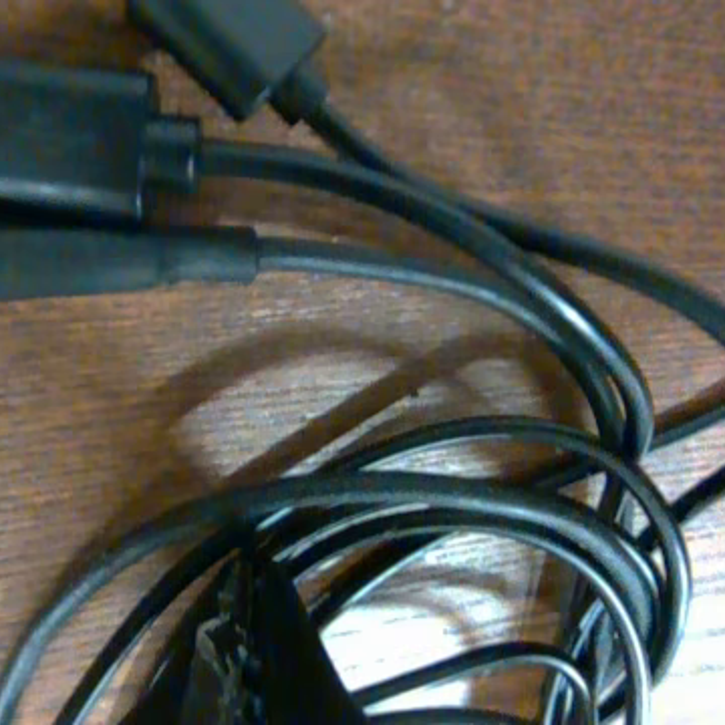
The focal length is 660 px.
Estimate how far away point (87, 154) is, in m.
0.068
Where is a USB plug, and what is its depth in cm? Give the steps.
Position in the image: (53, 137)
Edge pixels: (23, 203), (34, 66)
Apparent span = √((34 - 23)² + (203 - 66)²) = 137 px
Actual span ≈ 1.4 cm
Depth = focal length · actual span / apparent span = 660 · 1.4 / 137 = 6.7 cm
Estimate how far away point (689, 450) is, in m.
0.120
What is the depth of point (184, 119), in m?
0.071
